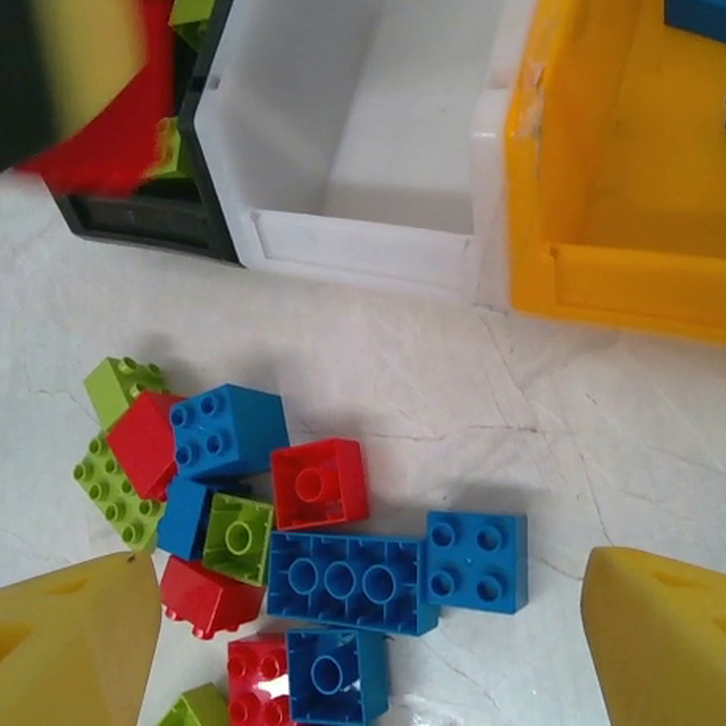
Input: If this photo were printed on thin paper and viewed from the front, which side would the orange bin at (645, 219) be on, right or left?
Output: right
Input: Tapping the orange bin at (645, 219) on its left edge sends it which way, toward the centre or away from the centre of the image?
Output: away from the centre
